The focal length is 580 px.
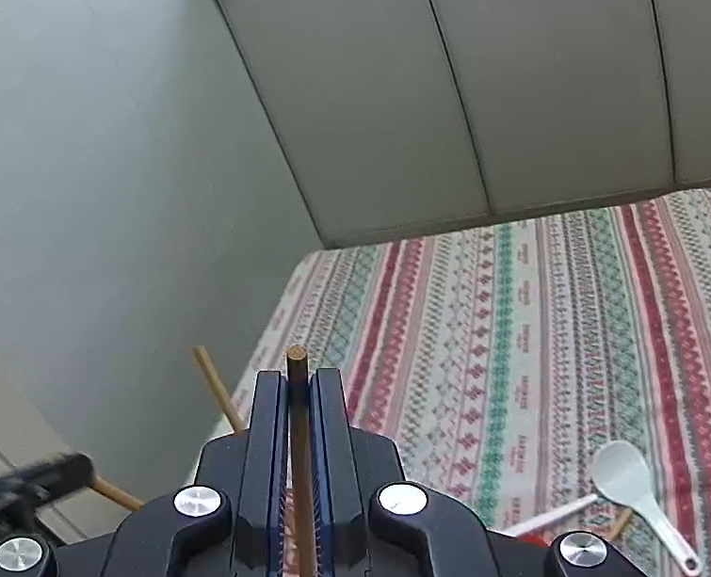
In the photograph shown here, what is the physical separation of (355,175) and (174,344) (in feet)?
1.889

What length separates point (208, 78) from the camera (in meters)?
1.003

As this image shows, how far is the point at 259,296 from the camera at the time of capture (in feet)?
3.635

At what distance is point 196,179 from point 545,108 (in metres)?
0.666

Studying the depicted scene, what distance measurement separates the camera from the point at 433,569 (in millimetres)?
71

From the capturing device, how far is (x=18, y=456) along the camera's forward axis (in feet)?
1.458

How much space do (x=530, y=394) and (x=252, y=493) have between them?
48.6 centimetres

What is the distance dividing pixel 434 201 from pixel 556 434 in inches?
32.05

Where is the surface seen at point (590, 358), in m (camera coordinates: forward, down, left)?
(0.538, 0.071, -0.232)

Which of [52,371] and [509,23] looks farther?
[509,23]

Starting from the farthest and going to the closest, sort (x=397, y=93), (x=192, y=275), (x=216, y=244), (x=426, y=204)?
(x=426, y=204), (x=397, y=93), (x=216, y=244), (x=192, y=275)

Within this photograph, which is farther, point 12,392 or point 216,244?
point 216,244

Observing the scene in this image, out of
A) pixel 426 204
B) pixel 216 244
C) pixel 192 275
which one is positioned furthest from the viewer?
pixel 426 204

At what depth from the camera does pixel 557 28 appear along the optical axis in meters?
0.933

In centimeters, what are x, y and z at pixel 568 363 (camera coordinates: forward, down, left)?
(54.3, 7.6, -21.0)

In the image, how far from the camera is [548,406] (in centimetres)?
51.3

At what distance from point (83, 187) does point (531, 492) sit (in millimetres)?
651

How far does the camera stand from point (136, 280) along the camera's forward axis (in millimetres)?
797

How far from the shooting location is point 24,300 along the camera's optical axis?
61.1cm

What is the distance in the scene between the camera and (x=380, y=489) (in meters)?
0.086

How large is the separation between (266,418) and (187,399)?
825mm

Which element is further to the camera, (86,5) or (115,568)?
(86,5)

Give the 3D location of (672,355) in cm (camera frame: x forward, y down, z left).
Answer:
(49.8, 6.9, -30.6)
